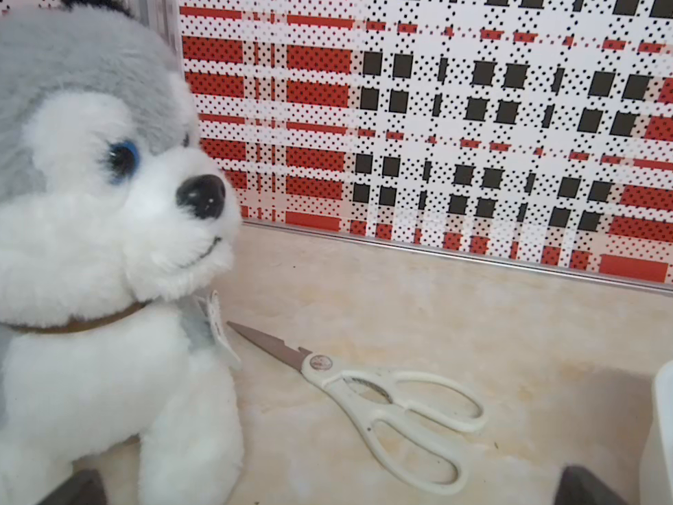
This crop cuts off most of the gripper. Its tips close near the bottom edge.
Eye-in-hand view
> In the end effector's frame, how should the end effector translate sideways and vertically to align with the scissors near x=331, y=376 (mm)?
3 millimeters right and 138 millimeters down
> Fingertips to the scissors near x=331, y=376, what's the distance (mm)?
224 millimeters
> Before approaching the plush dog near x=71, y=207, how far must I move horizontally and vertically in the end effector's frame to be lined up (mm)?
81 millimeters left and 28 millimeters up
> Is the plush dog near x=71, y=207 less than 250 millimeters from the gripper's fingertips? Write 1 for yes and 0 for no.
1
